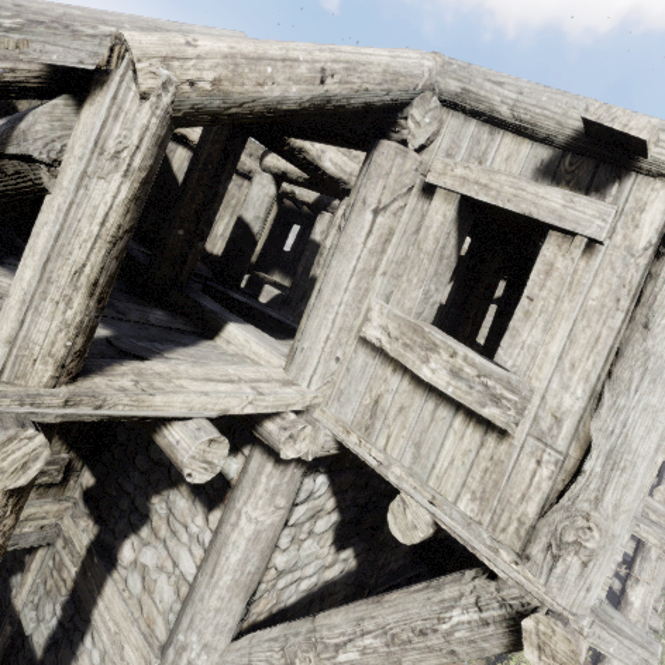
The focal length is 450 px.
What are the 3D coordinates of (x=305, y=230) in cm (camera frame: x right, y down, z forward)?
(-85, -317, 1357)

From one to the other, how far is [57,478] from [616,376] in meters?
5.57

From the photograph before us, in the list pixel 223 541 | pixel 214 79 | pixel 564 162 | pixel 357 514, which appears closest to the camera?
pixel 214 79

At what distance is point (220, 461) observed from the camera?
9.22ft

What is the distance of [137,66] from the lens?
1.87 m

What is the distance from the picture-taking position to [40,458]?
6.82 feet

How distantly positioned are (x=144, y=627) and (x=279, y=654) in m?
1.61

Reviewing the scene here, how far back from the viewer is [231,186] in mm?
10563

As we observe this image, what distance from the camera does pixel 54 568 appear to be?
5.52 metres

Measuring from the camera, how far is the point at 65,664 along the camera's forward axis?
16.6 ft

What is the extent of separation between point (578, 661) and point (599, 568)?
18.1 inches

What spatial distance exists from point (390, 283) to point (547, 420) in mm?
1480

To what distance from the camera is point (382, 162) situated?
139 inches

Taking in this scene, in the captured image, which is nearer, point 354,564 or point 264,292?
point 354,564

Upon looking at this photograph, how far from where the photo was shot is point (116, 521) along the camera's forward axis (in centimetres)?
502

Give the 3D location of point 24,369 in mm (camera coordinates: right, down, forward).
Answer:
(-1460, 169, 2127)

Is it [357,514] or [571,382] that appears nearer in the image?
[571,382]

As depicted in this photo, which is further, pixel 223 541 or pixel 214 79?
pixel 223 541

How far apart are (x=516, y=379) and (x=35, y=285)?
8.96 feet

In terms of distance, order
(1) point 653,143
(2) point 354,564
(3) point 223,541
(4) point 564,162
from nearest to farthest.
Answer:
(1) point 653,143, (4) point 564,162, (3) point 223,541, (2) point 354,564

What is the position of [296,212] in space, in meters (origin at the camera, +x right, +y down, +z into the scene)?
(-1.13, -3.82, 13.87)

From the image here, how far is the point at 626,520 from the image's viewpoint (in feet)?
8.51

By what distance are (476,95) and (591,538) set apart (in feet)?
9.95
